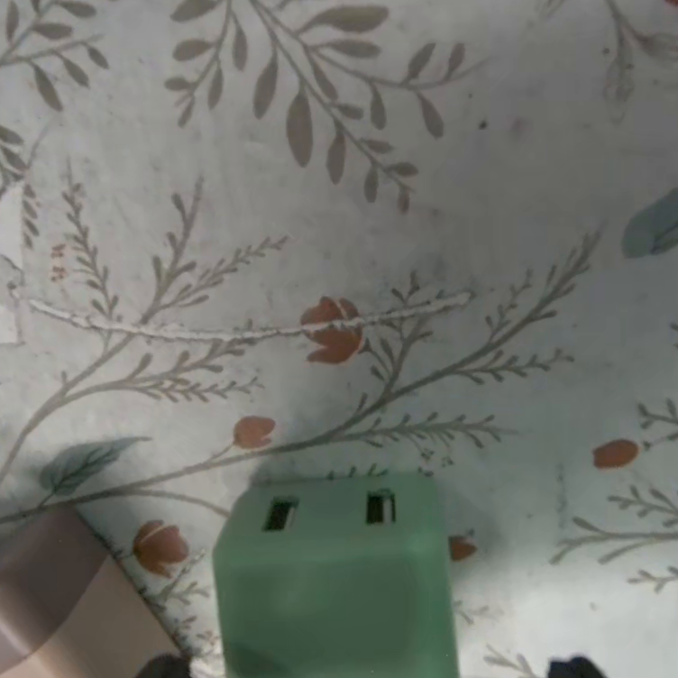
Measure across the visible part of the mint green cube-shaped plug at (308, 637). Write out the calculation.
Real span ≈ 3.9 cm
Edge pixels: (222, 644), (454, 627)
Apparent span = √((454 − 222)² + (644 − 627)²) = 233 px
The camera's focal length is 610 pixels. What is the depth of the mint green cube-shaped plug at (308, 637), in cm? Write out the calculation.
Distance from the camera = focal length × real span / apparent span = 610 × 3.9 / 233 = 10.2 cm
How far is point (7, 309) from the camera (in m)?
0.12
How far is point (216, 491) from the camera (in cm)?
12.6
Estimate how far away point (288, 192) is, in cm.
11.1
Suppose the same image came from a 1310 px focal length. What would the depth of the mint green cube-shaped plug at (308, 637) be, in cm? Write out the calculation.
Distance from the camera = focal length × real span / apparent span = 1310 × 3.9 / 233 = 21.9 cm
